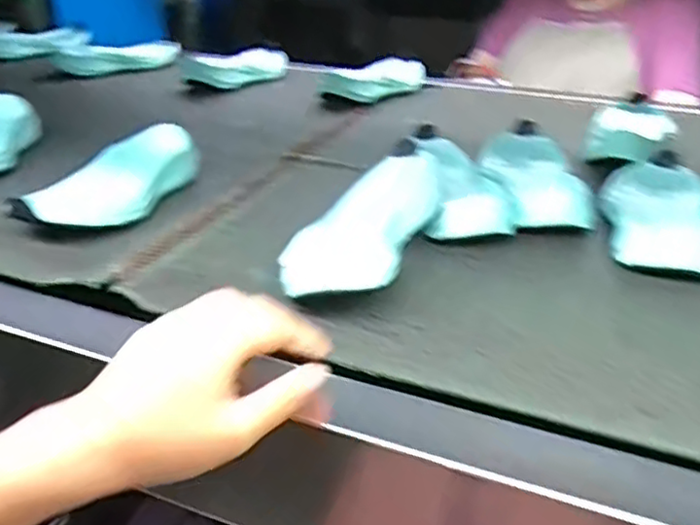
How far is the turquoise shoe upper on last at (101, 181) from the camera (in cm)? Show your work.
Endpoints: (22, 217), (181, 126)
Physical size ≈ 15.4 cm
Size in the image = √((181 − 22)² + (217 − 126)²) = 183 px
Focal length ≈ 690 px
Distance from the camera = focal length × physical size / size in the image = 690 × 15.4 / 183 = 58.1 cm
